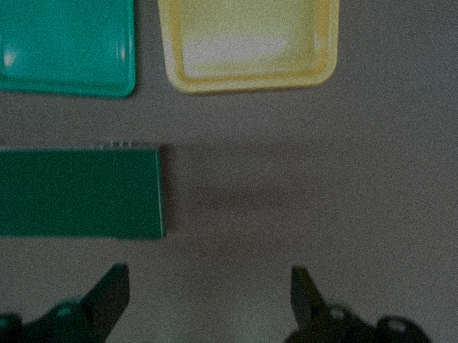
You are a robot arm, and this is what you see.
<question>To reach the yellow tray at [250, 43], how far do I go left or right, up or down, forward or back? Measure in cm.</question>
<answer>Right: 4.6 cm, then up: 23.4 cm, then forward: 30.7 cm.</answer>
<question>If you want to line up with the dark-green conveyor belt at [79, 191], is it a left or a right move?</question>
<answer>Left.</answer>
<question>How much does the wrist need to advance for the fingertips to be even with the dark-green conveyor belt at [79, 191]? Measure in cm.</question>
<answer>Approximately 28.0 cm.</answer>
